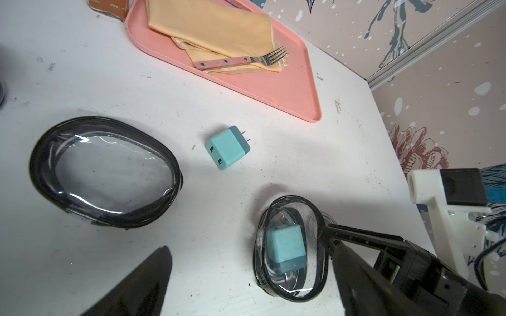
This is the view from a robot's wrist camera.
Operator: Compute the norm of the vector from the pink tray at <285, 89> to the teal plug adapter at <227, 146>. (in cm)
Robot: approximately 22.7 cm
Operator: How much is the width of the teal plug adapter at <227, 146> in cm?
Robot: approximately 4.9 cm
